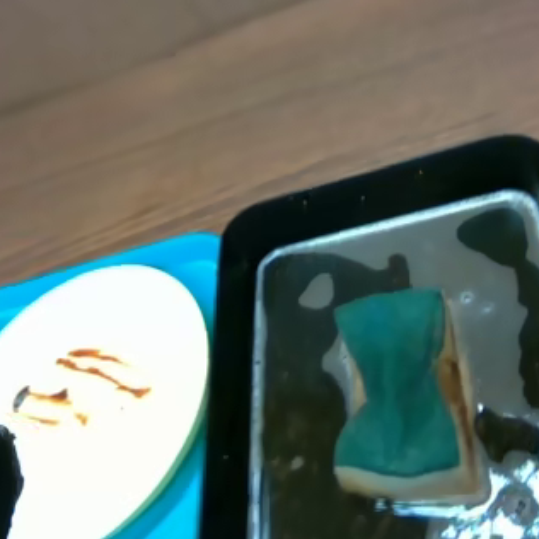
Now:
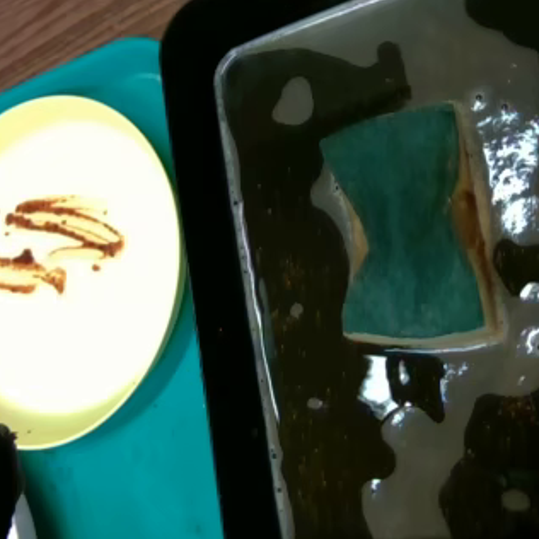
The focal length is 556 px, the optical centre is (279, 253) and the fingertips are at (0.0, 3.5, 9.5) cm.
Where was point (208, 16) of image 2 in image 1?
[262, 220]
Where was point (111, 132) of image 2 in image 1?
[167, 296]
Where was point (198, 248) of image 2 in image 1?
[219, 385]
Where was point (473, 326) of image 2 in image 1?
[449, 465]
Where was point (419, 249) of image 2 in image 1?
[407, 399]
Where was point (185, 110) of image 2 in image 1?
[231, 285]
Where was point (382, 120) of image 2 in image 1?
[386, 296]
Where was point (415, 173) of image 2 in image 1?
[408, 336]
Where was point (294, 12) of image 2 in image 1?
[328, 226]
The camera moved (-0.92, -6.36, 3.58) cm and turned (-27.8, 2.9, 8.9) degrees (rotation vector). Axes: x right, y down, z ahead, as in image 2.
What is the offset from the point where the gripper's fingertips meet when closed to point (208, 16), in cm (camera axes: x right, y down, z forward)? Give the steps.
Match in image 1: (262, 220)
Lens distortion: small
Without the rotation = (262, 220) rotated by (27.8, -2.9, -8.9) degrees = (199, -77)
Disparity in y = -77 − 16 = -93 px
Pixels from centre = -77 − 253 = -330 px
Depth = (focal length × move down − pixels from centre × move ahead) ÷ disparity = (556 × (-6.36) − (-330) × 3.58) ÷ (-93) = (-3536.16 − (-1181.4)) ÷ (-93) = -2354.76 ÷ (-93) = 25.3 cm
Right of the camera = (x − centre x) × depth ÷ focal length = (208 − 279) × 25.3 ÷ 556 = -3.2 cm
Down from the camera = (y − centre y) × depth ÷ focal length = (16 − 253) × 25.3 ÷ 556 = -10.8 cm
From the fingertips = (right, down, depth) − fingertips = (-3.2, -10.8, 25.3) − (0.0, 3.5, 9.5) = (-3.2, -14.3, 15.8) cm
If I closed now, would that point be between the fingertips? no
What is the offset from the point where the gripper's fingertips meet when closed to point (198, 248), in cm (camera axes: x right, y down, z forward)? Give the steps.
Match in image 1: (219, 385)
Lens distortion: small
Without the rotation = (219, 385) rotated by (27.8, -2.9, -8.9) degrees = (190, 121)
Disparity in y = 121 − 248 = -127 px
Pixels from centre = 121 − 253 = -132 px
Depth = (focal length × move down − pixels from centre × move ahead) ÷ disparity = (556 × (-6.36) − (-132) × 3.58) ÷ (-127) = (-3536.16 − (-472.56)) ÷ (-127) = -3063.6 ÷ (-127) = 24.1 cm
Right of the camera = (x − centre x) × depth ÷ focal length = (198 − 279) × 24.1 ÷ 556 = -3.5 cm
Down from the camera = (y − centre y) × depth ÷ focal length = (248 − 253) × 24.1 ÷ 556 = -0.2 cm
From the fingertips = (right, down, depth) − fingertips = (-3.5, -0.2, 24.1) − (0.0, 3.5, 9.5) = (-3.5, -3.7, 14.6) cm
If I closed now, would that point be between the fingertips? no
